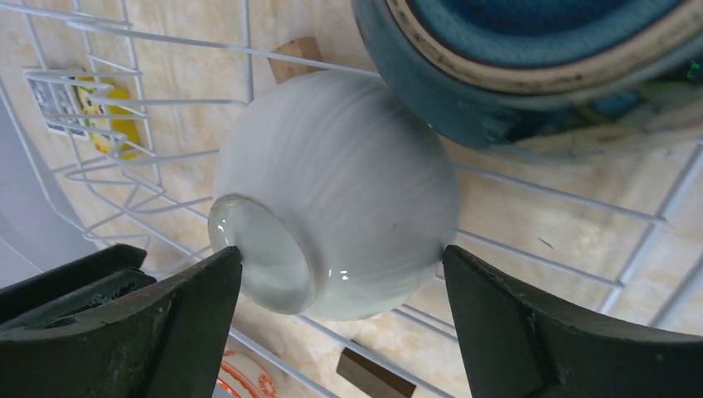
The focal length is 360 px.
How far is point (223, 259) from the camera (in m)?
0.125
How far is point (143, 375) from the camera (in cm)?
7.7
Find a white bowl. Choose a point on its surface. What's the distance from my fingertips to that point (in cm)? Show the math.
Where the fingertips would meet: pixel (342, 251), depth ≈ 14.9 cm
White bowl: pixel (335, 209), depth ≈ 11.9 cm
Ahead = object depth − fingertip depth = 11.9 − 14.9 = -3.0 cm
Right of the fingertips ≈ -0.2 cm
Down from the fingertips ≈ -1.8 cm
Distance = √(ahead² + right² + down²) = √((-3.0)² + (-0.2)² + (-1.8)²) = 3.5 cm
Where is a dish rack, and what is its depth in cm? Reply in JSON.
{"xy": [677, 300], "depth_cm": 15.1}
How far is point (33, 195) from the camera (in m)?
0.512
